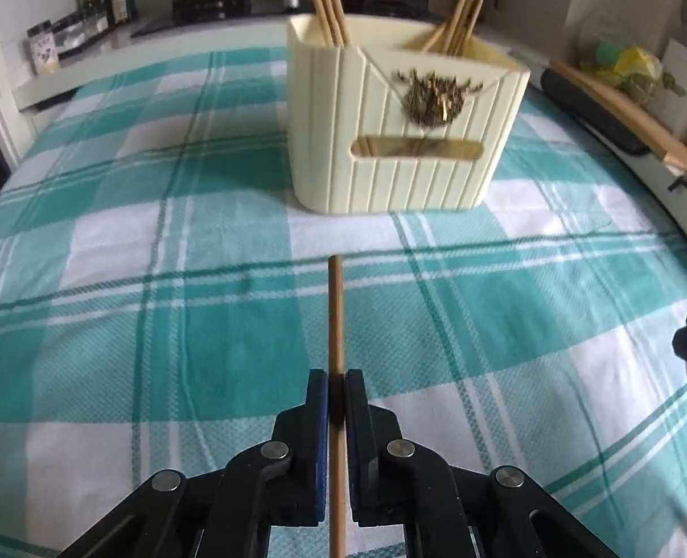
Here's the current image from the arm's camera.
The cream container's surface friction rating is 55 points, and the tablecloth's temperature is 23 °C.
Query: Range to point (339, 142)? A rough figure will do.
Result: 0.21m.
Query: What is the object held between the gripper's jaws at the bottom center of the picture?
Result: It is a thin wooden stick that looks like a chopstick.
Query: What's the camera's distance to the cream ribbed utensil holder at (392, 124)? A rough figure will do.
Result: 0.20m.
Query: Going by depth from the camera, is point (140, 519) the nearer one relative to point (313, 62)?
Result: Yes.
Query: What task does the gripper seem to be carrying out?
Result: putting chopsticks in a holder
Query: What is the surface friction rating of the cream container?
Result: 55 points
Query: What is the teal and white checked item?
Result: It is a tablecloth.
